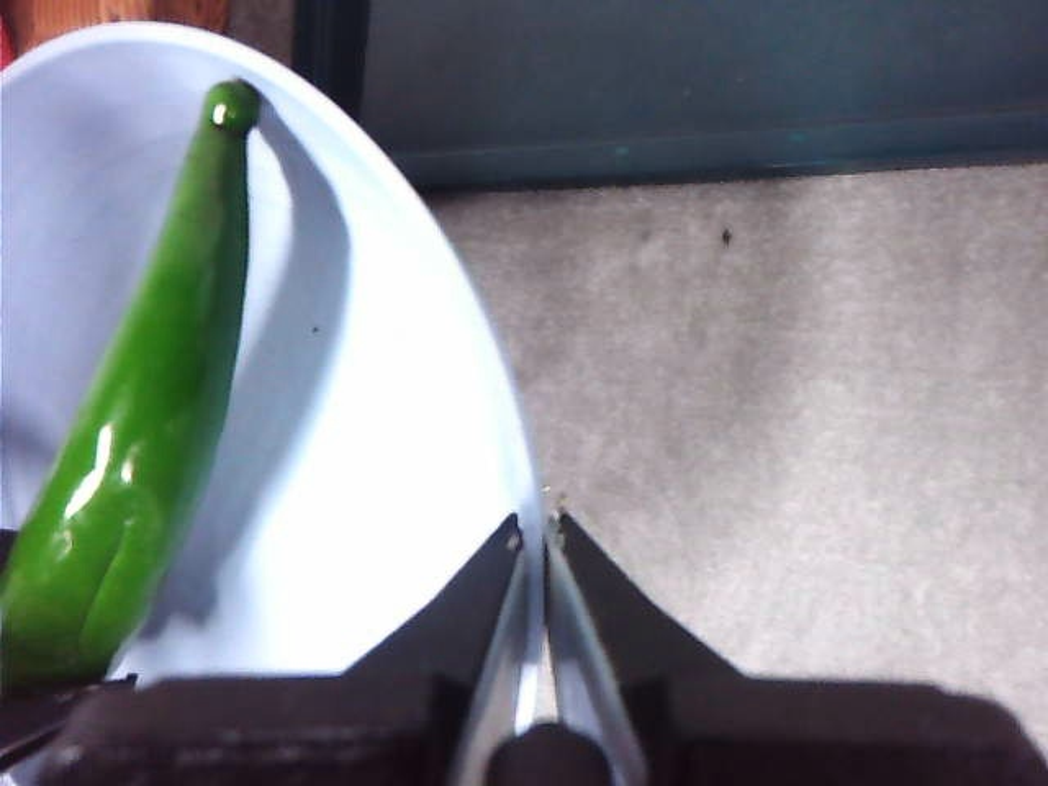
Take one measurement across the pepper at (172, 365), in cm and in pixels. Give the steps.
Actual size ≈ 11.3 cm
Opposite edges: (36, 684), (246, 194)
Size in the image = √((246 − 36)² + (684 − 194)²) = 533 px
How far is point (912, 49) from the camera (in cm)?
18.7
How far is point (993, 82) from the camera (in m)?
0.180
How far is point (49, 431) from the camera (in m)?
0.187
